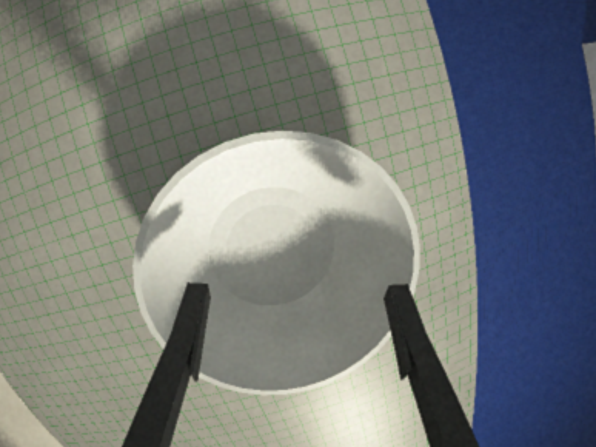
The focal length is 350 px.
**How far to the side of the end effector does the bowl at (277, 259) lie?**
0.8 centimeters left.

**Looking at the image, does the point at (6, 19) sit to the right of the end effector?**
No.

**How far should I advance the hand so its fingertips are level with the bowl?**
About 3.8 centimeters.

